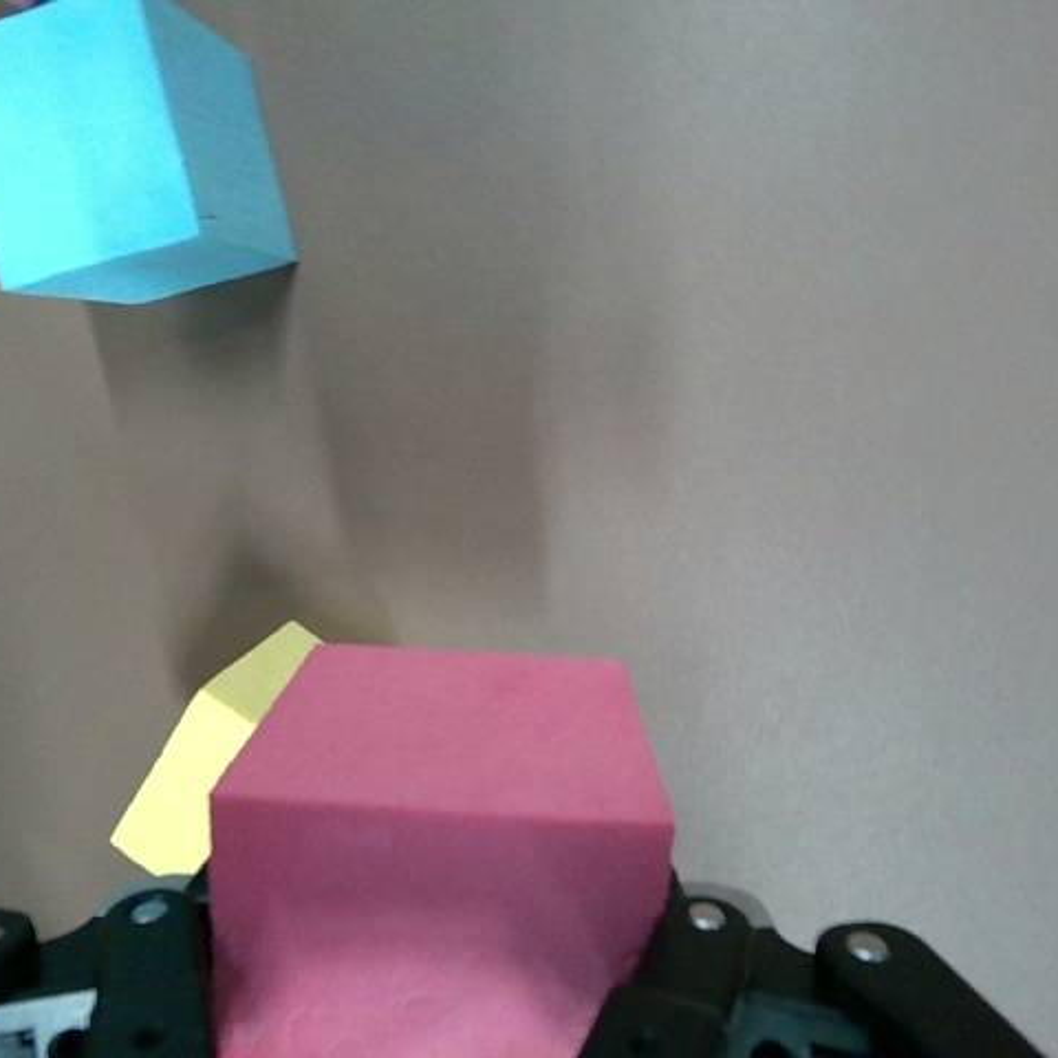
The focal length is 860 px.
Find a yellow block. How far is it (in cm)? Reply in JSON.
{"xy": [162, 832], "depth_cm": 23.6}
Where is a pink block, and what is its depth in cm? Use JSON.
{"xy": [446, 825], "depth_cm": 10.8}
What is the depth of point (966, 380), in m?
0.239
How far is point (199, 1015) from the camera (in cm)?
8.7
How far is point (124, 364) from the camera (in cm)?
28.0
